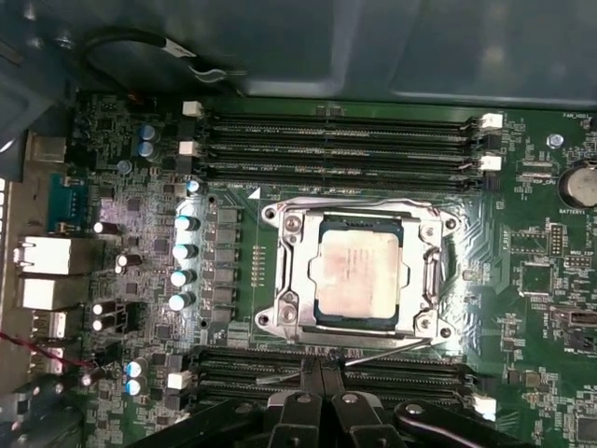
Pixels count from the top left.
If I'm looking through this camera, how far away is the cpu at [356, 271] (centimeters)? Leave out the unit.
18.8
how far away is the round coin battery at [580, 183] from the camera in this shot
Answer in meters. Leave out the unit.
0.187
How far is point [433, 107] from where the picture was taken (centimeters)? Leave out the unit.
19.5
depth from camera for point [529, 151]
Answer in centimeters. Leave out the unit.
19.5
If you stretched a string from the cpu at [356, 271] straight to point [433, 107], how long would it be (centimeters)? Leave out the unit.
9.6
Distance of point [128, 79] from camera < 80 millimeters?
No
